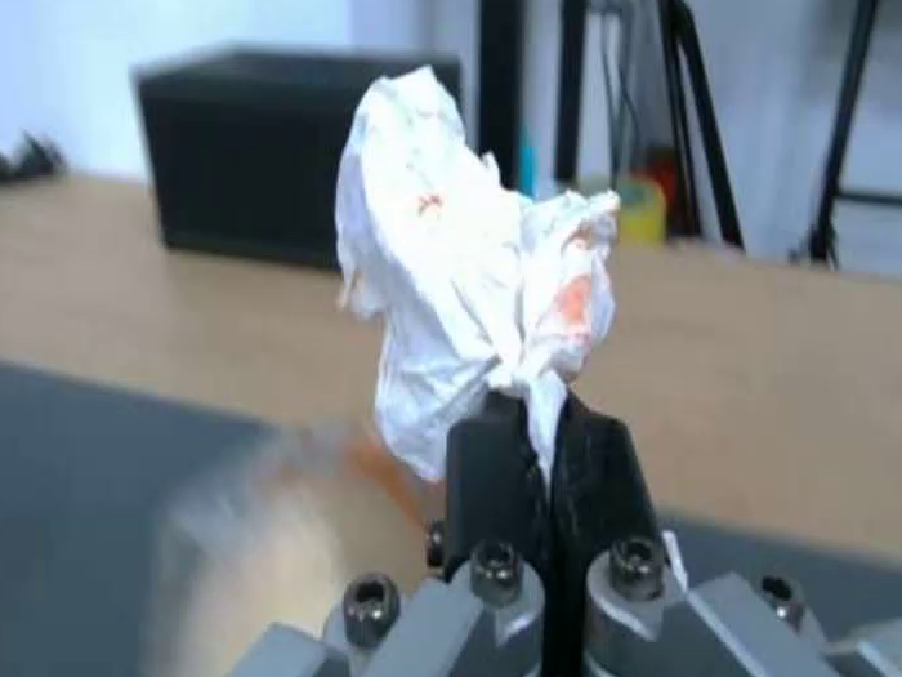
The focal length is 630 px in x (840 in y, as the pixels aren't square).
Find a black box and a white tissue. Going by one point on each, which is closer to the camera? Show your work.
Black box: at (246, 125), depth ≈ 41.5 cm
White tissue: at (487, 280), depth ≈ 12.8 cm
Depths: 12.8 < 41.5
Closer to the camera: white tissue
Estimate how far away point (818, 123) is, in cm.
232.2
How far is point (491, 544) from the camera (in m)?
0.093
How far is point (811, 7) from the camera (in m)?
2.209
